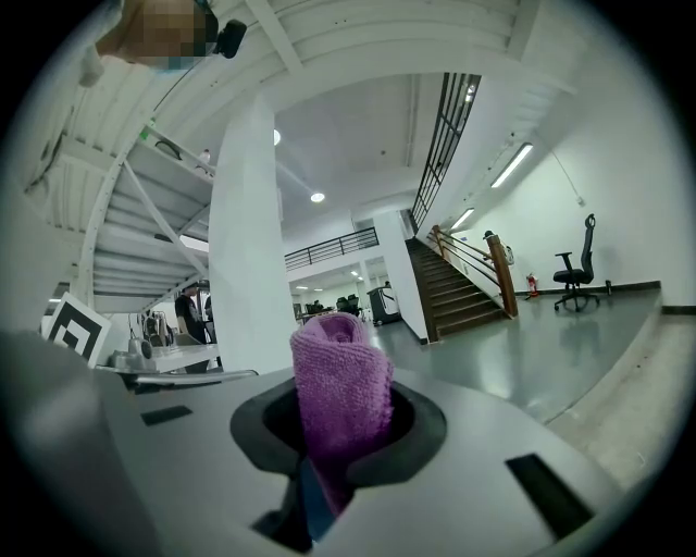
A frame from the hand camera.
Query: From the camera's point of view, how much farther is the point at (345, 178) than the point at (474, 176)? Measure in feet.
Result: 10.2 ft
Query: From the camera's point of view, how much farther is the point at (422, 336) than the point at (276, 252)? Measure in feet.
Result: 4.5 ft
Query: From the camera's point of view, how much farther is the point at (487, 238) than the point at (278, 320)? Measure in feet.
Result: 4.2 ft
